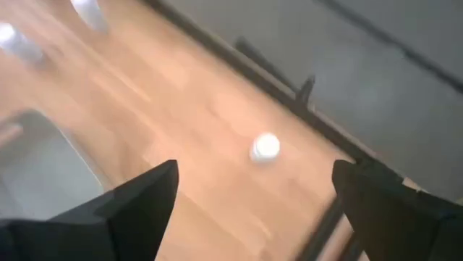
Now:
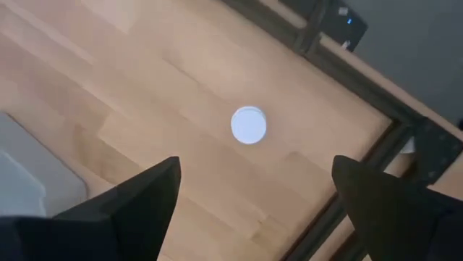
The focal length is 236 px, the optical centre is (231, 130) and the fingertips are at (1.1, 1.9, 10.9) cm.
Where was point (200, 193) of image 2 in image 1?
[217, 209]
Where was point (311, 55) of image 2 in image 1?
[303, 115]
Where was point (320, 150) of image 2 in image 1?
[311, 179]
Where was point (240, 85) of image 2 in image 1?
[255, 129]
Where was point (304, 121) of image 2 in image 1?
[300, 157]
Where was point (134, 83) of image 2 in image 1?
[179, 119]
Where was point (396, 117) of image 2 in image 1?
[360, 157]
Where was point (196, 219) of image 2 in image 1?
[211, 233]
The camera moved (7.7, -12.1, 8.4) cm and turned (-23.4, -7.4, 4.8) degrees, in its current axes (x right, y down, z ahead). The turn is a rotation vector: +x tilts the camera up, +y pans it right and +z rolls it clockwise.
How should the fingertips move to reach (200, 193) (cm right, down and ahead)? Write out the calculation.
In image 1: (217, 209)
Lens distortion: small
Without the rotation = (217, 209) rotated by (23.4, 7.4, -4.8) degrees = (250, 109)
Parallax in y = 109 - 193 = -84 px
Pixels from centre = 109 - 130 = -21 px
Depth = (focal length * move down - pixels from centre * move ahead) / parallax = (236 * (-12.1) - (-21) * 8.4) / (-84) = (-2855.6 - (-176.4)) / (-84) = -2679.2 / (-84) = 31.9 cm
Right of the camera = (x - centre x) * depth / focal length = (200 - 231) * 31.9 / 236 = -4.2 cm
Down from the camera = (y - centre y) * depth / focal length = (193 - 130) * 31.9 / 236 = 8.5 cm
From the fingertips = (right, down, depth) - fingertips = (-4.2, 8.5, 31.9) - (1.1, 1.9, 10.9) = (-5.3, 6.6, 21.0) cm
If I closed now, would that point be between the fingertips? no
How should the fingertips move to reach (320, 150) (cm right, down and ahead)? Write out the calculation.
In image 1: (311, 179)
Lens distortion: small
Without the rotation = (311, 179) rotated by (23.4, 7.4, -4.8) degrees = (348, 72)
Parallax in y = 72 - 150 = -78 px
Pixels from centre = 72 - 130 = -58 px
Depth = (focal length * move down - pixels from centre * move ahead) / parallax = (236 * (-12.1) - (-58) * 8.4) / (-78) = (-2855.6 - (-487.2)) / (-78) = -2368.4 / (-78) = 30.4 cm
Right of the camera = (x - centre x) * depth / focal length = (320 - 231) * 30.4 / 236 = 11.5 cm
Down from the camera = (y - centre y) * depth / focal length = (150 - 130) * 30.4 / 236 = 2.6 cm
From the fingertips = (right, down, depth) - fingertips = (11.5, 2.6, 30.4) - (1.1, 1.9, 10.9) = (10.4, 0.7, 19.5) cm
If I closed now, would that point be between the fingertips? no
